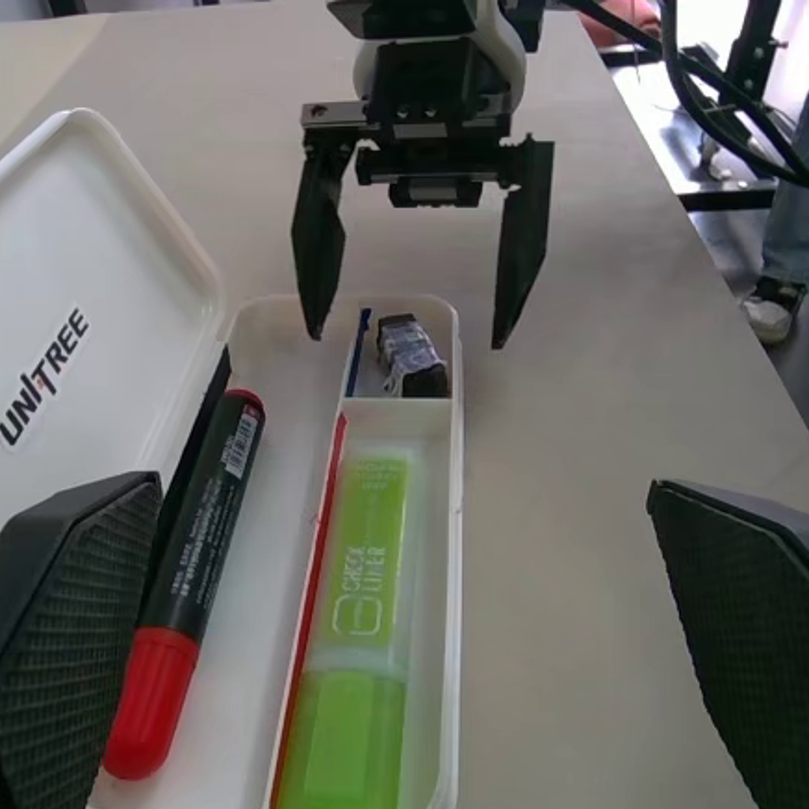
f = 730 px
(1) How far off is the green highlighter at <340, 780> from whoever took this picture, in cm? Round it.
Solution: 15
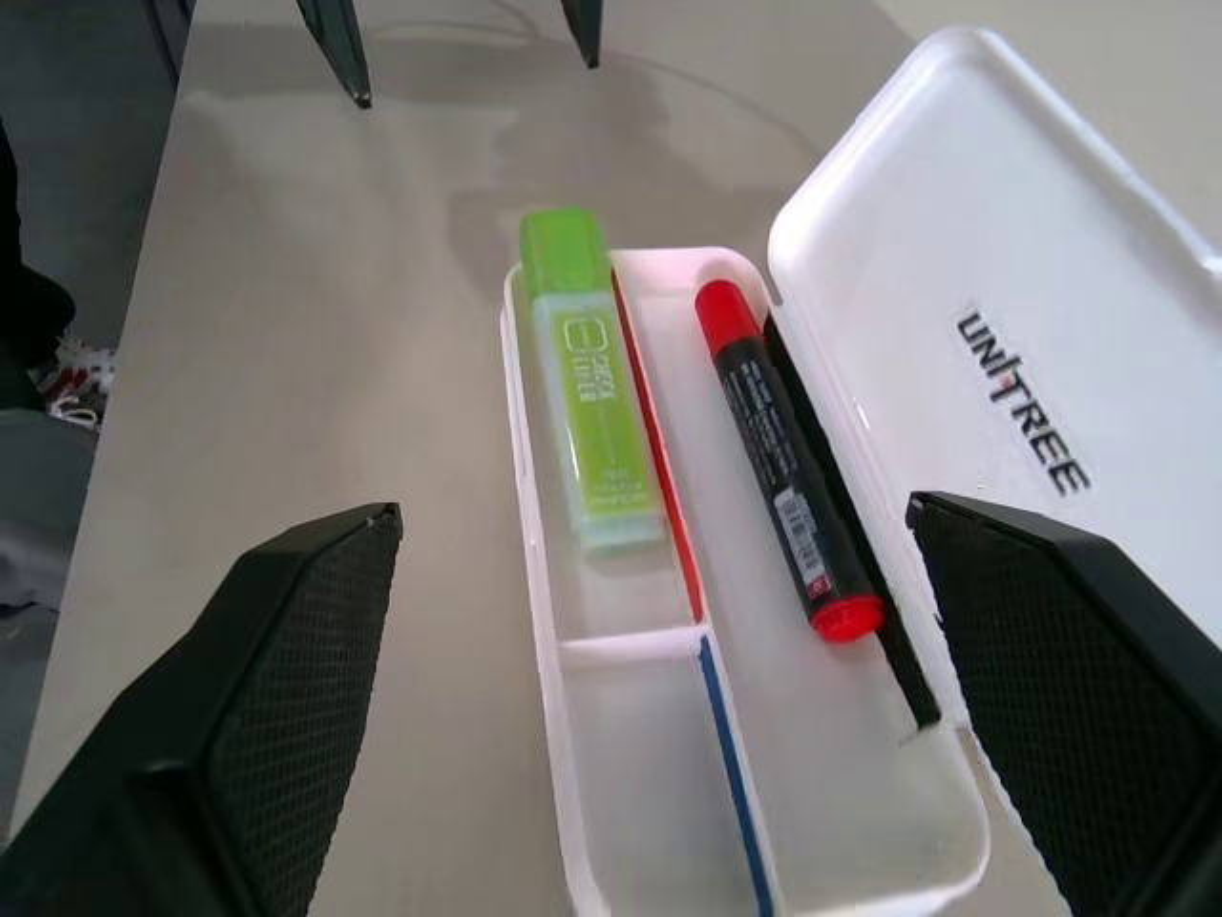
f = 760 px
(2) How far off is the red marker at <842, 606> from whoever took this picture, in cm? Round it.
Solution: 18
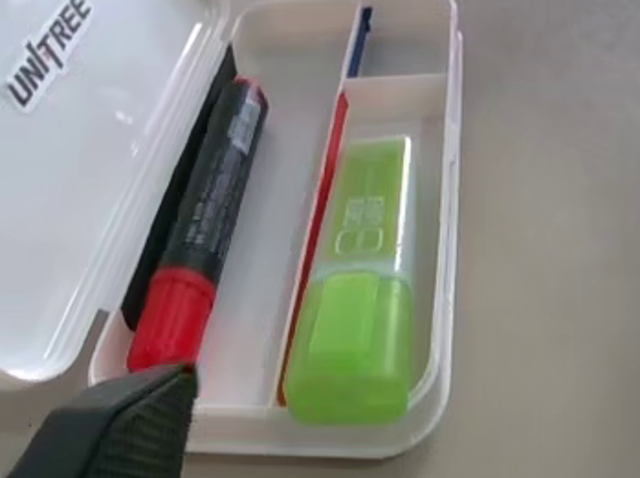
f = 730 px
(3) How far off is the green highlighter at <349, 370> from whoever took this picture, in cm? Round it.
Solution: 16
